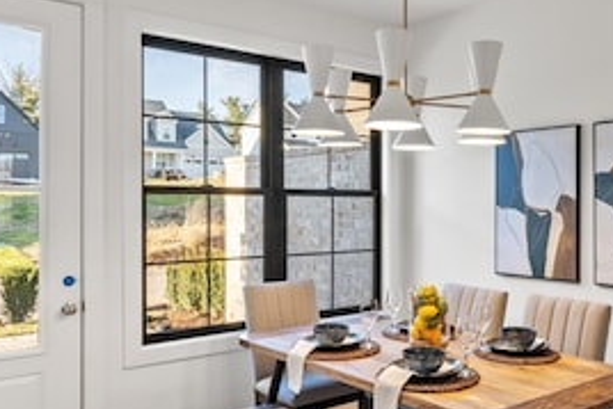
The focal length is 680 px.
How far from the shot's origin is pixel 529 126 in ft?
12.7

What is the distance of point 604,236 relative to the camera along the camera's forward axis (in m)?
3.40

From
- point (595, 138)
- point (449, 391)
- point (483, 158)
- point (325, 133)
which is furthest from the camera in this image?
point (483, 158)

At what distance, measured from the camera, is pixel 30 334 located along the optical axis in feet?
11.6

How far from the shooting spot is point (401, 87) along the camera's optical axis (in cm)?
259

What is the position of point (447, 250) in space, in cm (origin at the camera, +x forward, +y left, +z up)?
(444, -96, -31)

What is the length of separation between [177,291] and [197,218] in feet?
1.43

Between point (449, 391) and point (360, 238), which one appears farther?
point (360, 238)

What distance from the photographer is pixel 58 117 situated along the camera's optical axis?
3.58 m

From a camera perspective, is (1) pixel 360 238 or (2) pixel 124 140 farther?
(1) pixel 360 238

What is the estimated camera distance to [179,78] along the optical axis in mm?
4043

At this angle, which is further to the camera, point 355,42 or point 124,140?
point 355,42

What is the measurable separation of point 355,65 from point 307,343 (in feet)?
7.68

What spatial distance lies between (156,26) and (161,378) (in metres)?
1.93

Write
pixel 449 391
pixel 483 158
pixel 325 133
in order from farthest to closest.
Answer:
pixel 483 158 > pixel 325 133 > pixel 449 391

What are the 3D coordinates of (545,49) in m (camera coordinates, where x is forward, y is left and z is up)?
(3.78, -1.40, 0.90)

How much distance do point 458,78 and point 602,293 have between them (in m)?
1.72

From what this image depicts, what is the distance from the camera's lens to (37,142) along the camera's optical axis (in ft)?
11.6

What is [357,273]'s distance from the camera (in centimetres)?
471

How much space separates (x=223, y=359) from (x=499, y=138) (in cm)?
226

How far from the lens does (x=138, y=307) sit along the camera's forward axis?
3.82 m

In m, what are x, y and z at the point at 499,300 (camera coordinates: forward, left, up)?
(3.20, -0.96, -0.47)

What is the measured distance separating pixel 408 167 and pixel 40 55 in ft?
7.89
